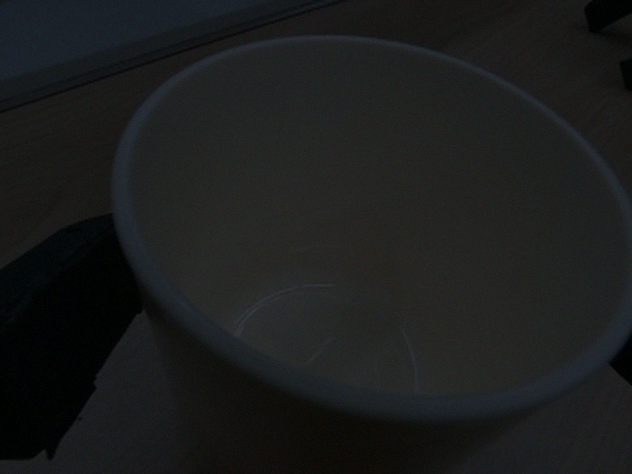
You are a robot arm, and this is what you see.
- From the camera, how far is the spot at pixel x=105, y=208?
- 17.3 centimeters
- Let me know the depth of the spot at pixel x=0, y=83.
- 19.4 centimeters
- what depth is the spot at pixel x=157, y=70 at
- 24.1 centimeters
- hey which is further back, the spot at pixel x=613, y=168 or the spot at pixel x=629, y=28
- the spot at pixel x=629, y=28
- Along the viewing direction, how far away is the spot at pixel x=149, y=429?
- 12.2 centimeters
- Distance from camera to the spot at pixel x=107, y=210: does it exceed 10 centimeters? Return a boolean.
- true
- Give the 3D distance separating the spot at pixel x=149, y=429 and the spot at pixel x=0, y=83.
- 17.3 centimeters
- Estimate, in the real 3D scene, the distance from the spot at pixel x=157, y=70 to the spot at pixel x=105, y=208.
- 10.7 centimeters
